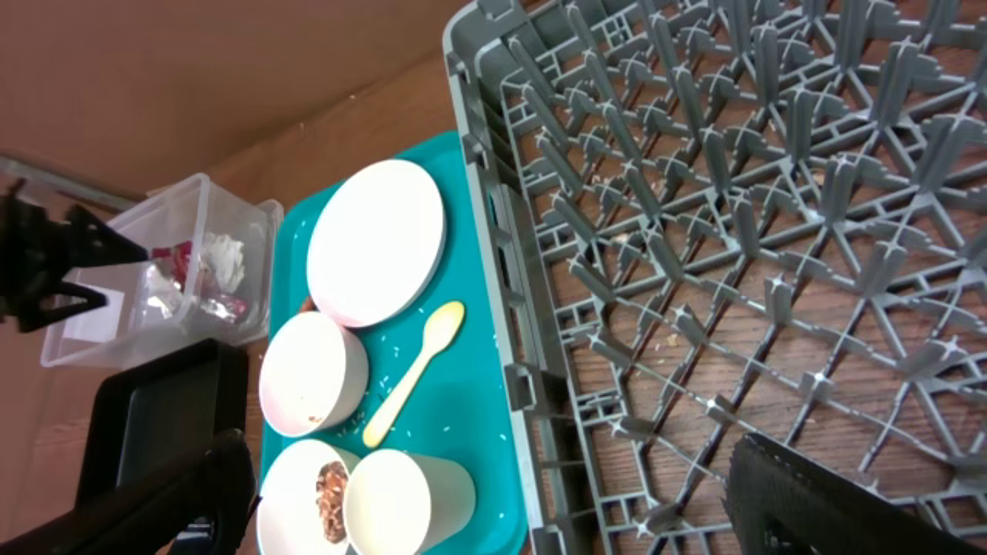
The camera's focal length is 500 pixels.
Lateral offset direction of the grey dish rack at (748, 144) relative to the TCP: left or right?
right
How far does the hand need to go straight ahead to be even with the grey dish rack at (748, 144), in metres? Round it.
0.30
